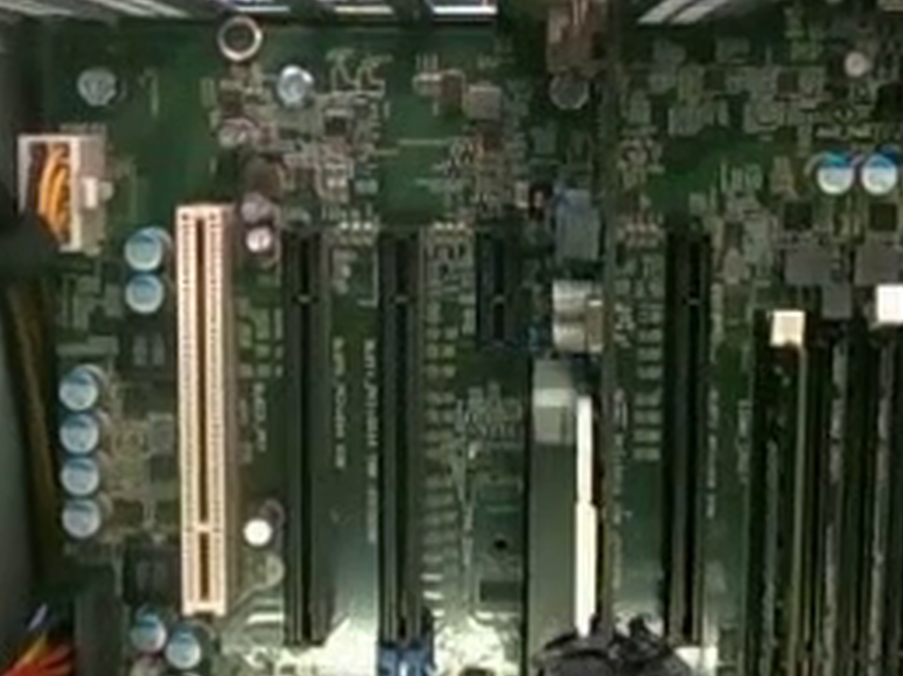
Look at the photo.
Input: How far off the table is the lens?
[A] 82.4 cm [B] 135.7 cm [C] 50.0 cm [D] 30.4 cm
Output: [D] 30.4 cm
